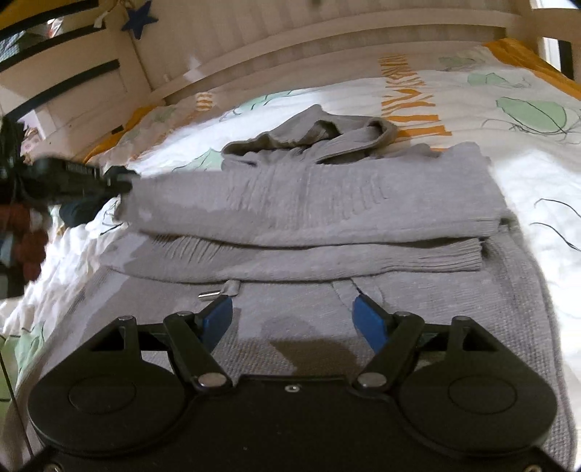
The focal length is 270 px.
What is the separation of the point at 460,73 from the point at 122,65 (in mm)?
1554

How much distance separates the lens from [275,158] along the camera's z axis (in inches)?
13.40

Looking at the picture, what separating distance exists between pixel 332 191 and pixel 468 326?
164 millimetres

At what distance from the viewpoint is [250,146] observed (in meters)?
0.378

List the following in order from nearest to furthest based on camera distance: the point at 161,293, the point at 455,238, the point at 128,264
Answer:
1. the point at 455,238
2. the point at 161,293
3. the point at 128,264

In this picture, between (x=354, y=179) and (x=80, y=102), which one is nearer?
(x=354, y=179)

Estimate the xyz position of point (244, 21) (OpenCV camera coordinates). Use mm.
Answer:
(-218, -955, 891)

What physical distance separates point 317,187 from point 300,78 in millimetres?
803

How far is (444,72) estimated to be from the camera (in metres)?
0.536

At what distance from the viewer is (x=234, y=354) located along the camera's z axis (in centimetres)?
14.4

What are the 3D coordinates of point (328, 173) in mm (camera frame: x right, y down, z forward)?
(31, -59, 240)

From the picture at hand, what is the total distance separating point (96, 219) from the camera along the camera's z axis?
480mm

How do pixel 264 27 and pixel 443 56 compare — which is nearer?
pixel 443 56

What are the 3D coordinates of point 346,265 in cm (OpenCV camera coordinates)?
(3.3, 1.7, 16.8)

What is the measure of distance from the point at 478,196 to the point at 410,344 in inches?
6.06

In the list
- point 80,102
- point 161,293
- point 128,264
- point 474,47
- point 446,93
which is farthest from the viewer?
point 80,102

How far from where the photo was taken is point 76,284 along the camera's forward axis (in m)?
0.296

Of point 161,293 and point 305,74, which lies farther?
point 305,74

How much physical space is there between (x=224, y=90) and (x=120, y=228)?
0.952 m

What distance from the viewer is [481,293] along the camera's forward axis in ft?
0.384

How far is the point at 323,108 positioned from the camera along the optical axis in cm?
51.6

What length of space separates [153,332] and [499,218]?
200 millimetres

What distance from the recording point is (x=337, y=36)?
846 mm
